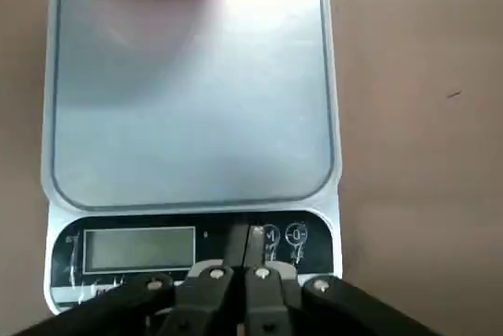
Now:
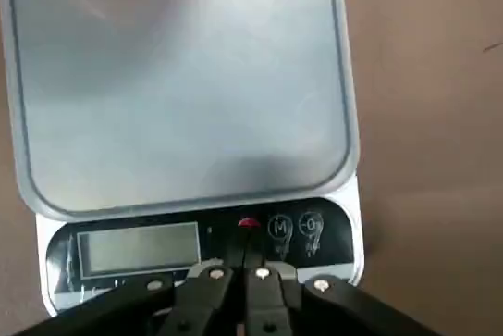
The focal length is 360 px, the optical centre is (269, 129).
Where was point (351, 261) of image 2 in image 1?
[331, 272]
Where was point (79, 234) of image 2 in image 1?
[85, 231]
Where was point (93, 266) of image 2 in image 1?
[95, 262]
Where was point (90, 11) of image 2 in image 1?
[121, 37]
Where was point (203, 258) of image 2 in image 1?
[200, 260]
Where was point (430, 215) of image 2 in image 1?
[403, 237]
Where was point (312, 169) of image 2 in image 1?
[299, 183]
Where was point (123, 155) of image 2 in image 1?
[136, 158]
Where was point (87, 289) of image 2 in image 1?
[87, 284]
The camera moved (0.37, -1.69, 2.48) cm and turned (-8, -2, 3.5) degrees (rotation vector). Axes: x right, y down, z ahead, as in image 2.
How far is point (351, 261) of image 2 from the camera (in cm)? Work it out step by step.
In image 1: (331, 272)
Lens distortion: small
Corrected for the turn = (331, 272) rotated by (8, 2, -3.5) degrees = (348, 213)
Parallax in y = 213 - 261 = -48 px
Pixels from centre = 213 - 129 = 84 px
Depth = (focal length * move down - pixels from centre * move ahead) / parallax = (360 * (-1.69) - 84 * 2.48) / (-48) = (-608.4 - 208.32) / (-48) = -816.72 / (-48) = 17.0 cm
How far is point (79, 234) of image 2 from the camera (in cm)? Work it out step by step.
In image 1: (85, 231)
Lens distortion: small
Corrected for the turn = (85, 231) rotated by (8, 2, -3.5) degrees = (111, 187)
Parallax in y = 187 - 234 = -47 px
Pixels from centre = 187 - 129 = 58 px
Depth = (focal length * move down - pixels from centre * move ahead) / parallax = (360 * (-1.69) - 58 * 2.48) / (-47) = (-608.4 - 143.84) / (-47) = -752.24 / (-47) = 16.0 cm
